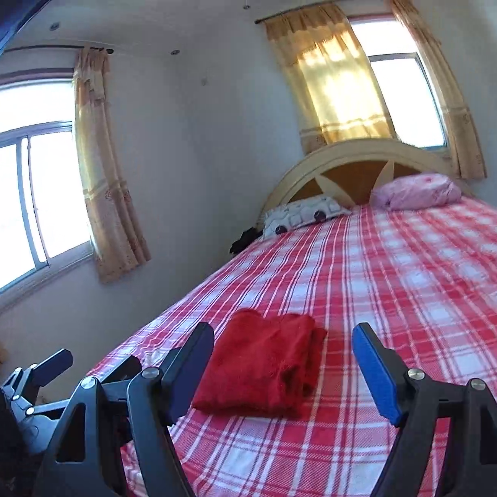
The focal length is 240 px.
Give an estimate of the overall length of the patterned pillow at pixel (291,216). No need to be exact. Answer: 0.5 m, roughly.
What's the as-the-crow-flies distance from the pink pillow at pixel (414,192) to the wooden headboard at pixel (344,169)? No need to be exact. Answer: Looks like 0.7 m.
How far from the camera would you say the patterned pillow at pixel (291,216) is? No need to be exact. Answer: 1.5 m, roughly.
